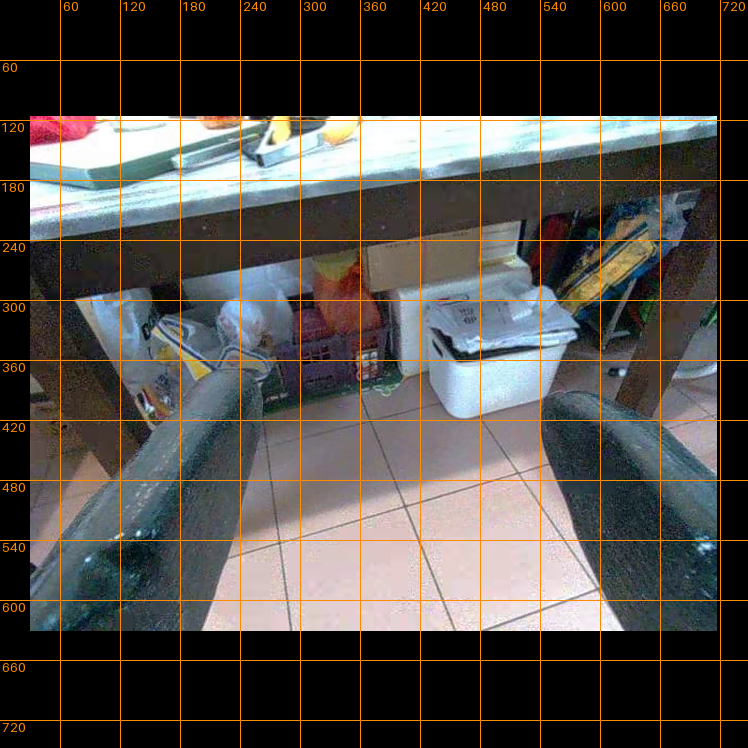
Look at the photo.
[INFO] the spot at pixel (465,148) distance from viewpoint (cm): 49
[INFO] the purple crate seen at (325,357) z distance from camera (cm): 111
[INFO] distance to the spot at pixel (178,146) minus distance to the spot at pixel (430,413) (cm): -60
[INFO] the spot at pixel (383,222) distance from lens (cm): 51
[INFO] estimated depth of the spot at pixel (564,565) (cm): 81
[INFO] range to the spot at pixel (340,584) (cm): 80
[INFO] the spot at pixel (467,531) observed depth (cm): 87
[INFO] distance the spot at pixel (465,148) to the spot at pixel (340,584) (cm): 73
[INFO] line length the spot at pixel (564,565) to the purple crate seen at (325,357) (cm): 69
